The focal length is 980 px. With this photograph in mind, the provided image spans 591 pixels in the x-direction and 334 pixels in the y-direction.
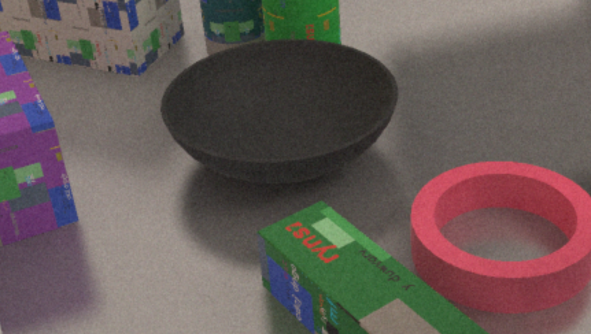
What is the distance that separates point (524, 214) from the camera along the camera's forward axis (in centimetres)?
55.3

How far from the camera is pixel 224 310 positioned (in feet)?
1.66

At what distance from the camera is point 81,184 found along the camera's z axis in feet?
2.00

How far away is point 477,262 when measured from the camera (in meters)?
0.49

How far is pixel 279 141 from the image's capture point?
62.5 centimetres

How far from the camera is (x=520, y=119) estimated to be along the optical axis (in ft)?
2.08

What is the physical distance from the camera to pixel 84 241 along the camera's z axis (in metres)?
0.56

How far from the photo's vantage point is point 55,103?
69.2 centimetres
